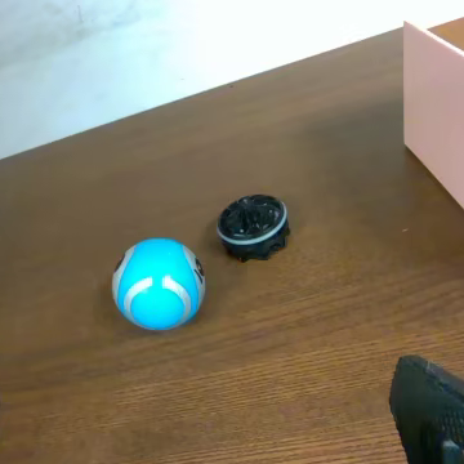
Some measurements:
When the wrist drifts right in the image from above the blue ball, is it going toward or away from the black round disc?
Toward.
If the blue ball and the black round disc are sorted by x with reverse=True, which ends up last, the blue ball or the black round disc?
The blue ball.
